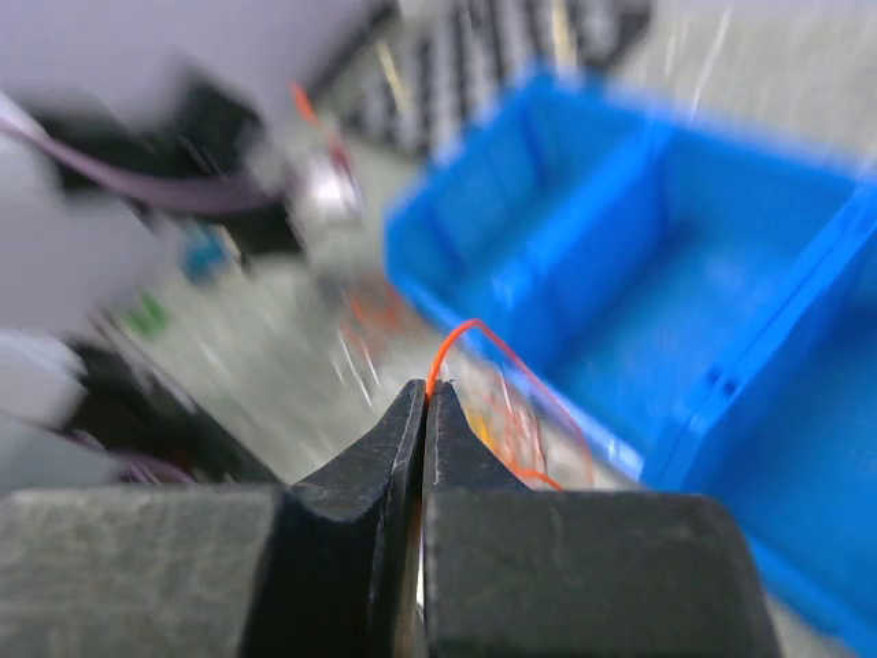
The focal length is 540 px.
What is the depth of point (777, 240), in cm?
41.8
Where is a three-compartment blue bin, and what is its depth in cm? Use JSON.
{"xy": [674, 273], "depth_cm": 46.7}
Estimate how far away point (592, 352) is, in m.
0.46
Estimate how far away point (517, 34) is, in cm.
68.5
